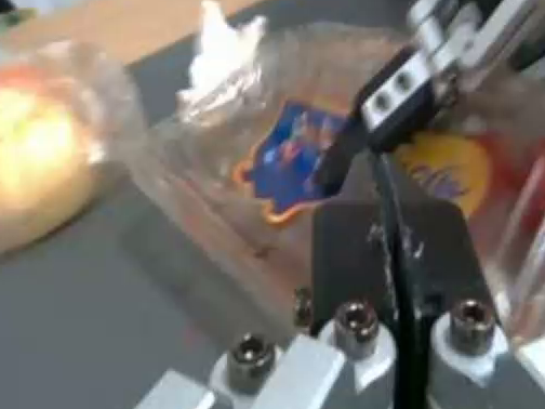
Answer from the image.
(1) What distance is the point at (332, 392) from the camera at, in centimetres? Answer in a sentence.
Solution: Looking through the camera, the point at (332, 392) is about 7.5cm away.
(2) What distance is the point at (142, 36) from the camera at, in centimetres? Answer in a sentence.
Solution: Looking through the camera, the point at (142, 36) is about 51.1cm away.
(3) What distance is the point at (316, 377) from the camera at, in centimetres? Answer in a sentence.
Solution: Looking through the camera, the point at (316, 377) is about 7.6cm away.
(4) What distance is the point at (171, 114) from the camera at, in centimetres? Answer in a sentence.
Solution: Looking through the camera, the point at (171, 114) is about 36.7cm away.
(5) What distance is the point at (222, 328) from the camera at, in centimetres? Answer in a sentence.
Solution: Looking through the camera, the point at (222, 328) is about 22.0cm away.
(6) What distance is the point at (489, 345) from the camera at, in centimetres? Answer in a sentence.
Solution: Looking through the camera, the point at (489, 345) is about 8.6cm away.
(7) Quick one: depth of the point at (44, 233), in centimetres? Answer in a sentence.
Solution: Looking through the camera, the point at (44, 233) is about 28.7cm away.
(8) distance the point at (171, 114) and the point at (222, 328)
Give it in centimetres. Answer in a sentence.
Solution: A string stretched from the point at (171, 114) to the point at (222, 328) would measure 17.6cm.
